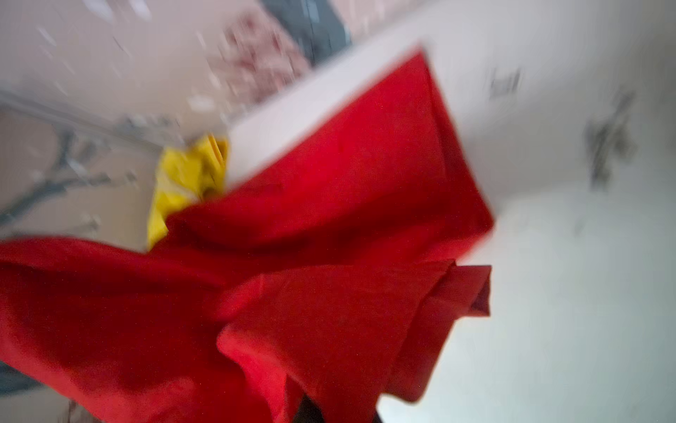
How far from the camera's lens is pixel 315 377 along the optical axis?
0.071m

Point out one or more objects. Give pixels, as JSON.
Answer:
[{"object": "red shorts", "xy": [330, 293]}]

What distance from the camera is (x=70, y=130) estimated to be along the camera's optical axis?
567 millimetres

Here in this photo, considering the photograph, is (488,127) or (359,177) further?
(359,177)

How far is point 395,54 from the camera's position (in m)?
0.307

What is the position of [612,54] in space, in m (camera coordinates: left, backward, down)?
(-0.214, -0.184, -0.111)

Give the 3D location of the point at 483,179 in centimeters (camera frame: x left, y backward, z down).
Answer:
(-13.6, -21.9, -2.4)

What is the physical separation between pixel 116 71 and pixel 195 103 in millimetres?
135

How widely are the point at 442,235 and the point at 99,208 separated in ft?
2.578

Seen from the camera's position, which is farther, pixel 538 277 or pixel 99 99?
pixel 99 99

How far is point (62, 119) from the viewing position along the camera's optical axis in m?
0.552

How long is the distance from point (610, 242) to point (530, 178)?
0.064 meters

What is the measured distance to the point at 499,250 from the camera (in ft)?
0.661

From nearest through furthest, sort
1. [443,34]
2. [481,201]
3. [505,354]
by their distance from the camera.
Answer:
[505,354] < [481,201] < [443,34]

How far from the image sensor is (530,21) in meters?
0.222

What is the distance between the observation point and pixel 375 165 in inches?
10.90

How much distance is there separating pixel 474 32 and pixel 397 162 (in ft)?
0.492

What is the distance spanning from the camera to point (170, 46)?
41.2 centimetres
